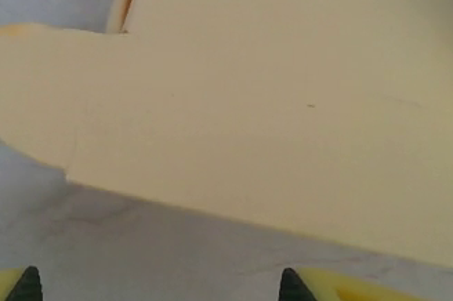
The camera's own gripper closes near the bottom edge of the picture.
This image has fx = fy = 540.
forward reach from fingertips to the paper box at (329, 64) ... 6.3 cm.
lateral correction for the paper box at (329, 64) ... 4.5 cm to the right.
gripper-frame vertical shift to the paper box at (329, 64) ... 1.7 cm up.
